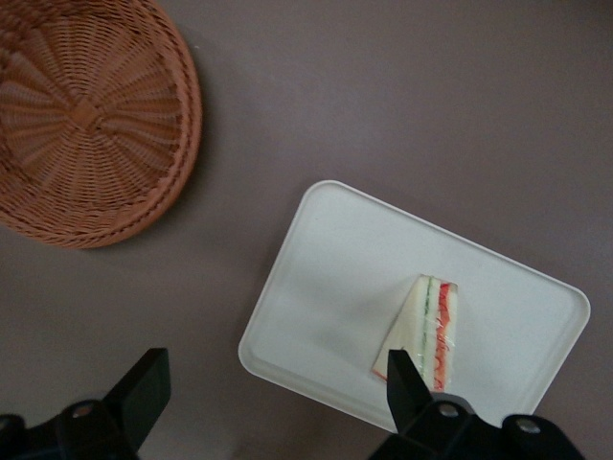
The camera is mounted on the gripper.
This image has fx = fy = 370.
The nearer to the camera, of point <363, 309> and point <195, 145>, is point <195, 145>.
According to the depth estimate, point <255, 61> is 42.4 centimeters from the camera.
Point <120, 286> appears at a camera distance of 47.2 centimeters.
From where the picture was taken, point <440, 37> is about 41.4 centimeters away.
